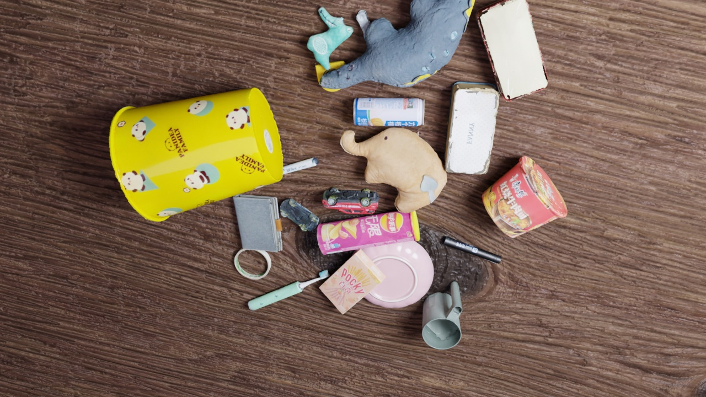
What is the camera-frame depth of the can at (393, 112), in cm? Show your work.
Opposite edges: (353, 112), (424, 112)
Actual span parallel to the image plane ≈ 13.6 cm
Apparent span = 424 - 353 = 71 px
Focal length ≈ 510 px
Depth = focal length · actual span / apparent span = 510 · 13.6 / 71 = 97.7 cm
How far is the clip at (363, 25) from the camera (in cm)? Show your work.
Opposite edges: (357, 12), (366, 36)
Actual span parallel to the image plane ≈ 4.6 cm
Apparent span = √((366 - 357)² + (36 - 12)²) = 26 px
Depth = focal length · actual span / apparent span = 510 · 4.6 / 26 = 90.2 cm
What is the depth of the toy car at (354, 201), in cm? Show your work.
Opposite edges: (321, 200), (378, 202)
Actual span parallel to the image plane ≈ 12.0 cm
Apparent span = √((378 - 321)² + (202 - 200)²) = 57 px
Depth = focal length · actual span / apparent span = 510 · 12.0 / 57 = 107.4 cm
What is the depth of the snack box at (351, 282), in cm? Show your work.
Opposite edges: (330, 301), (373, 262)
Actual span parallel to the image plane ≈ 13.0 cm
Apparent span = √((373 - 330)² + (301 - 262)²) = 58 px
Depth = focal length · actual span / apparent span = 510 · 13.0 / 58 = 114.3 cm
